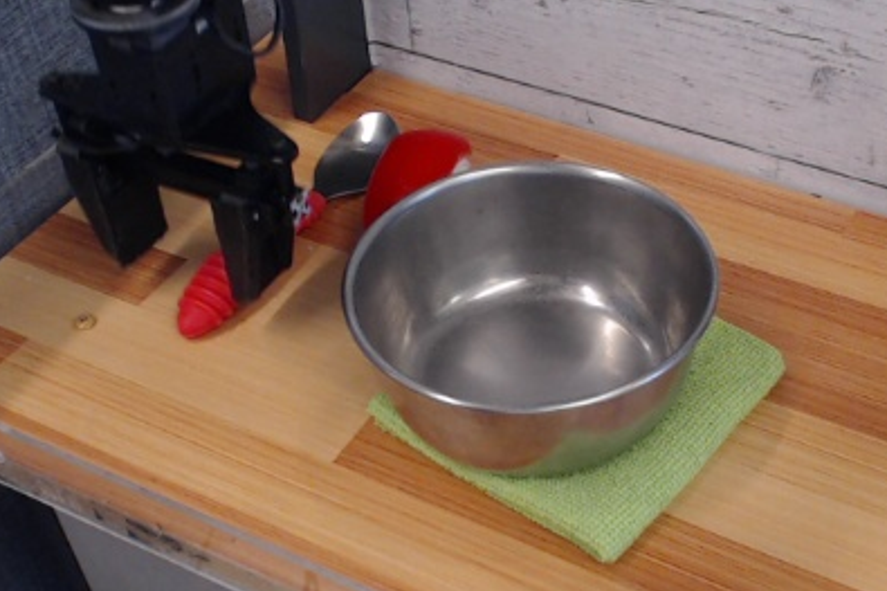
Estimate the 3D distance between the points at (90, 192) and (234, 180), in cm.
6.2
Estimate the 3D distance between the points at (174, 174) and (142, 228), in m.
0.05
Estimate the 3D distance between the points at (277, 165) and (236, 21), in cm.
5.3
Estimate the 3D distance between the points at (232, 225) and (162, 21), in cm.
7.2
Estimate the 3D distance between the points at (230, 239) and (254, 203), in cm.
1.9
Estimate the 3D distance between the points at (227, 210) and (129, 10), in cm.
7.1
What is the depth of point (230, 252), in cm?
46.8
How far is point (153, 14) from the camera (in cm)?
41.7
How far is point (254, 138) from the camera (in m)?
0.45
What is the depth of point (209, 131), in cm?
45.0
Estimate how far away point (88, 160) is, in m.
0.47
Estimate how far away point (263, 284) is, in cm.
47.9
